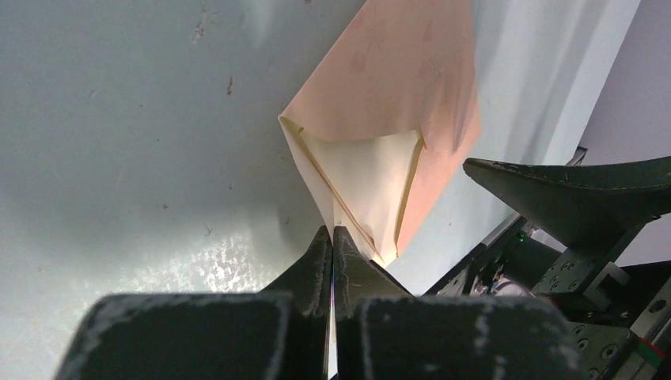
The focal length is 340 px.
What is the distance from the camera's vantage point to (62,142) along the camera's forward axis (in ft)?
0.264

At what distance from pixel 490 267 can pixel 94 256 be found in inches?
15.70

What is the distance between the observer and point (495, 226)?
1.308 ft

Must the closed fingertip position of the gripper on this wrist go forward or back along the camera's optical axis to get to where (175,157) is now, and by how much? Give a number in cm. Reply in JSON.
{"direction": "back", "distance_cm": 4.8}

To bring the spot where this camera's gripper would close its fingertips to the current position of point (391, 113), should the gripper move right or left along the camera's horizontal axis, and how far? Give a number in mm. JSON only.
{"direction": "right", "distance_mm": 27}

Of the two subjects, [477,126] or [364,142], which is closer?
[364,142]

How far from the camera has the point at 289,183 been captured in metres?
0.138

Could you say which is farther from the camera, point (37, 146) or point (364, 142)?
point (364, 142)

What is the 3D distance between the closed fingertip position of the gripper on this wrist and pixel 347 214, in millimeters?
25

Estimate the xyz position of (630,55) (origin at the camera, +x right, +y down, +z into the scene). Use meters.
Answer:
(0.446, -0.207, 0.515)

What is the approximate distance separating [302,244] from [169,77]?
0.093 m

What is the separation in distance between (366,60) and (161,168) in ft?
0.288

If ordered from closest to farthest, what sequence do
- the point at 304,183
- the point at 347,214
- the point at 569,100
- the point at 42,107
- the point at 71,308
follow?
the point at 42,107 → the point at 71,308 → the point at 304,183 → the point at 347,214 → the point at 569,100

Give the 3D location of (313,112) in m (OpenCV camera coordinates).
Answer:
(-0.009, -0.030, 0.130)

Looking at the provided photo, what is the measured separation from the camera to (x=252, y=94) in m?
0.111

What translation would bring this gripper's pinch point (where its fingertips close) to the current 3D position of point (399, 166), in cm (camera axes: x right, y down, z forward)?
(3.5, -3.2, 3.7)

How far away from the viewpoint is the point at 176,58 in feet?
0.296

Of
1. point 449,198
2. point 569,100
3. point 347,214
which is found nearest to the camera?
point 347,214

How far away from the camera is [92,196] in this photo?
0.090 m

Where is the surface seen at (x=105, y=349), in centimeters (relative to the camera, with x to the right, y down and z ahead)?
(-2.1, 1.4, 3.1)

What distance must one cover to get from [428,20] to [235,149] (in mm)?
107

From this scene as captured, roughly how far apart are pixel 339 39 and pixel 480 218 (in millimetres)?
271

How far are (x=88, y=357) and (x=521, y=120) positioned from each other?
1.135 ft

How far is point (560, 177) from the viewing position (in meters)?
0.170

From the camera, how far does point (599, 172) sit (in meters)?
0.158

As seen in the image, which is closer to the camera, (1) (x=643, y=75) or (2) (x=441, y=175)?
(2) (x=441, y=175)

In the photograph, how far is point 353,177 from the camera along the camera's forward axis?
16.2 centimetres
